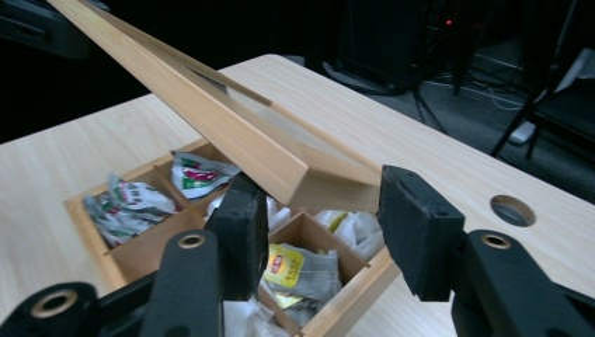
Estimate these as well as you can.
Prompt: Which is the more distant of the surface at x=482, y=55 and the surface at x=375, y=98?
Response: the surface at x=482, y=55

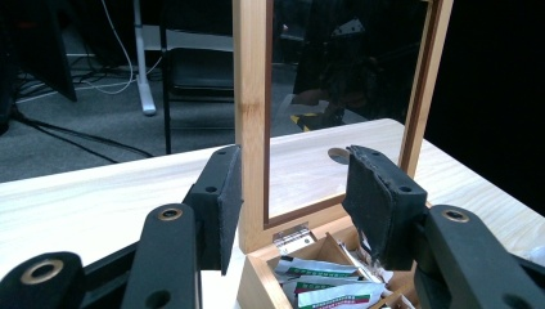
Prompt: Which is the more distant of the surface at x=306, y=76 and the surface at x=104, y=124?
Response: the surface at x=104, y=124

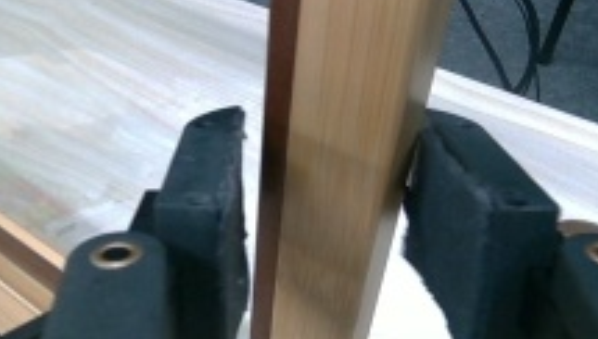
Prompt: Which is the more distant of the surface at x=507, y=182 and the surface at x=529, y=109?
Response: the surface at x=529, y=109

